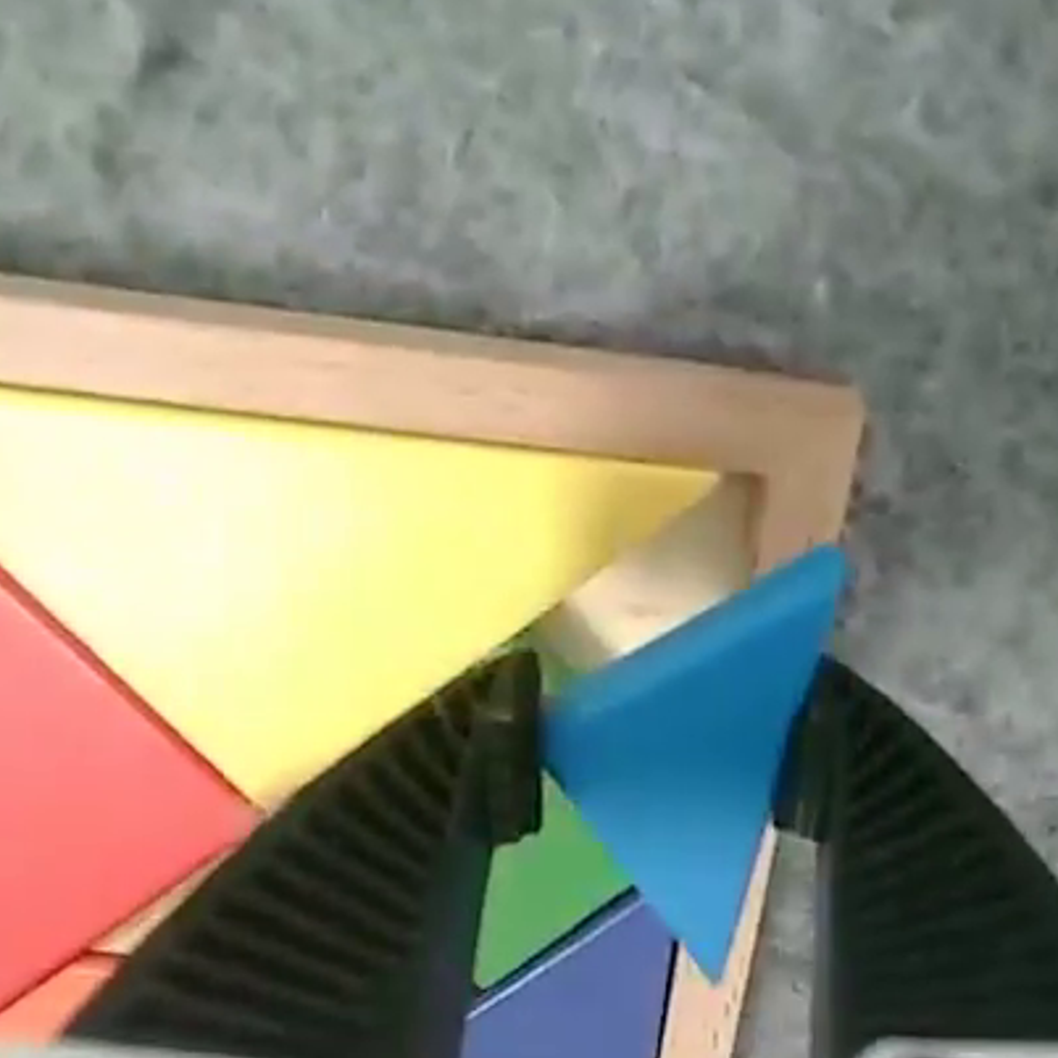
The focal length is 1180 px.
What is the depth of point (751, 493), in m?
0.133
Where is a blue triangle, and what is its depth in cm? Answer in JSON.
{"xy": [685, 746], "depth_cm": 11.8}
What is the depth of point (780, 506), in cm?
13.2
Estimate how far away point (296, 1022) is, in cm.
8.0
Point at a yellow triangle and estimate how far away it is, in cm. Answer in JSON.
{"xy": [280, 559], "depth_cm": 13.3}
